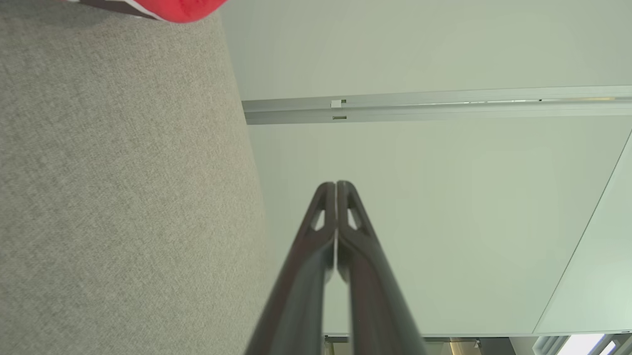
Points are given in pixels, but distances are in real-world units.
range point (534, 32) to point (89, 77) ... 725 mm
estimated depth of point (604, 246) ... 848 mm
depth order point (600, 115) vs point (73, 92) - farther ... Point (600, 115)
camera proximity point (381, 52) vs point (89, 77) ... Point (89, 77)
